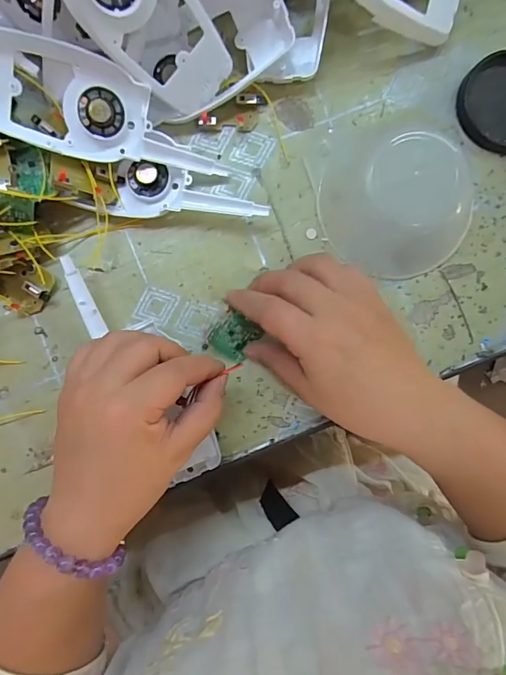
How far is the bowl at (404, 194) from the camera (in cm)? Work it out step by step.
Edges: (317, 203), (473, 203)
True span ≈ 10.4 cm
Span in the image = 473 - 317 = 156 px
Focal length ≈ 420 px
Distance = focal length · true span / span in the image = 420 · 10.4 / 156 = 28.0 cm
